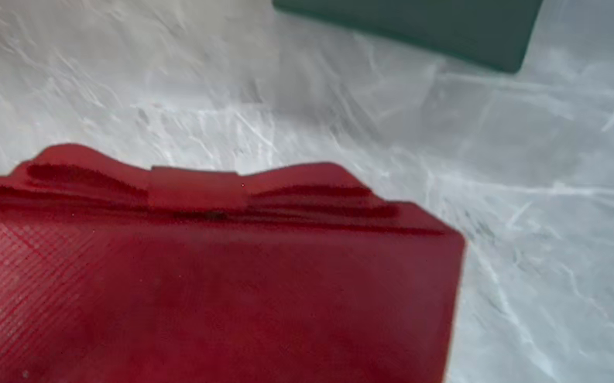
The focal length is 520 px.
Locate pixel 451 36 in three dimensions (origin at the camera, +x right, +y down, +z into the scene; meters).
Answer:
(0.046, -0.049, 0.186)

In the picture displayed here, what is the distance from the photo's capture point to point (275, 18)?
0.217 meters

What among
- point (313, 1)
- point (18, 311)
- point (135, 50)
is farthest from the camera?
point (135, 50)

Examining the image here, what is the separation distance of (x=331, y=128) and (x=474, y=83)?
0.189ft

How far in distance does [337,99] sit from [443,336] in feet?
0.494

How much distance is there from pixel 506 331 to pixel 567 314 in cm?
2.4

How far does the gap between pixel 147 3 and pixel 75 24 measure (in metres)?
0.035

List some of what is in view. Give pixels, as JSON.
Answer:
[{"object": "red lid", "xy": [202, 312]}]

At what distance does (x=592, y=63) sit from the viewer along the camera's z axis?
225 millimetres

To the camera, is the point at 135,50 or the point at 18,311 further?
the point at 135,50

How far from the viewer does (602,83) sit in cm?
22.7

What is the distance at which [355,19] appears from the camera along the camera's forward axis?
18.3 cm

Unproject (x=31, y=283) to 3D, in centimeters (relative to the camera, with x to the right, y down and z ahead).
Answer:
(-4.0, 1.3, 7.0)

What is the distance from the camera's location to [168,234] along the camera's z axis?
0.242 ft

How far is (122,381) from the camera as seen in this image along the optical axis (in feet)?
0.250

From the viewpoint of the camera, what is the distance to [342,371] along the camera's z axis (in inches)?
3.30

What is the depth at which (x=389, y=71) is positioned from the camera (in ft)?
0.734

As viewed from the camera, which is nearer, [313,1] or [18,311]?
[18,311]
